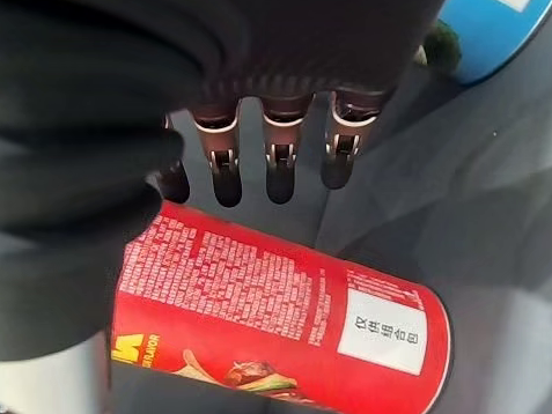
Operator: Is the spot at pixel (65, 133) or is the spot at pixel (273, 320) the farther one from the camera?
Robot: The spot at pixel (273, 320).
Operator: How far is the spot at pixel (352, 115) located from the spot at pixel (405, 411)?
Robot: Roughly 11.9 cm.
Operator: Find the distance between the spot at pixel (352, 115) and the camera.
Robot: Roughly 12.9 cm.
